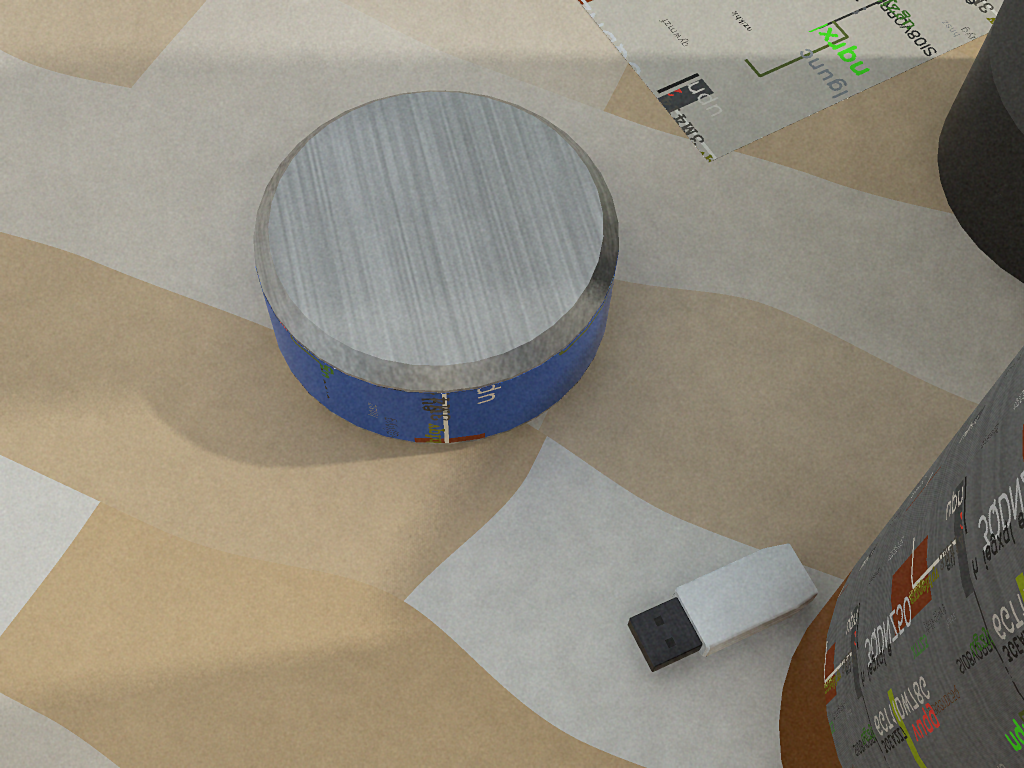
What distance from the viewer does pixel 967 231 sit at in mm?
328

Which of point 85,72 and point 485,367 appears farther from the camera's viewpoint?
point 85,72

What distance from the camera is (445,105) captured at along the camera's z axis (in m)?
0.300

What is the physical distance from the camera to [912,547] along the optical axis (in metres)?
0.186

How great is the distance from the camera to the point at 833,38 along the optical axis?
36.1 cm

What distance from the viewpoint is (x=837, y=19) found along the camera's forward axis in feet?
1.195

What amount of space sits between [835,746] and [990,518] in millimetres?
85

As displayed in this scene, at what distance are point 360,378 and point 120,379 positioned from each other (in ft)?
0.233

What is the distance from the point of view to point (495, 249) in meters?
0.281

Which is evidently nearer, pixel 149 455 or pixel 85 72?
pixel 149 455

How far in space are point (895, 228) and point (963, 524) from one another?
0.594 ft

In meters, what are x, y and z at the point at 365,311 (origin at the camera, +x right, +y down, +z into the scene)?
(-0.032, -0.016, 0.272)

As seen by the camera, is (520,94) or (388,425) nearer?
(388,425)

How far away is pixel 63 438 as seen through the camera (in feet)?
0.966

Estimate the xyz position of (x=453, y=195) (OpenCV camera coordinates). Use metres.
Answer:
(-0.014, -0.044, 0.288)

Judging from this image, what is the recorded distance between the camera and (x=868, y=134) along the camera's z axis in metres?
0.344

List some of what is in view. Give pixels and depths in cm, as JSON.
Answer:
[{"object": "can", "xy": [437, 265], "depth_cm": 27.8}]

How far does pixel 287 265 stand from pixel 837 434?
13.7cm
